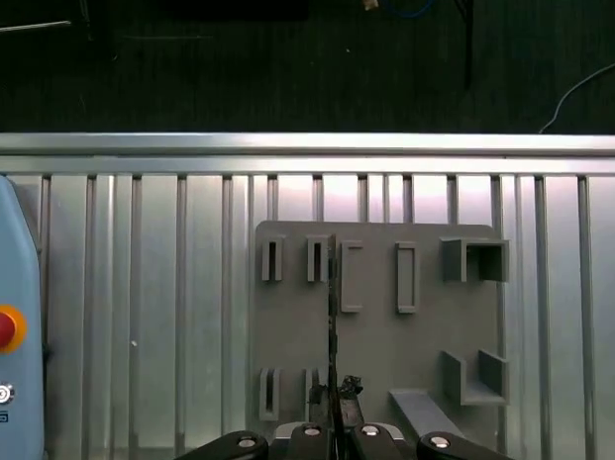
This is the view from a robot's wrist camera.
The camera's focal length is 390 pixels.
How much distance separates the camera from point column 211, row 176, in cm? 34.3
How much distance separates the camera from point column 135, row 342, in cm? 33.3
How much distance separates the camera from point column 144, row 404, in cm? 33.0
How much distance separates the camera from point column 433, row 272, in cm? 33.5
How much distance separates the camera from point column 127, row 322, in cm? 33.3
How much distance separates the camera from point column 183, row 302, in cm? 33.5
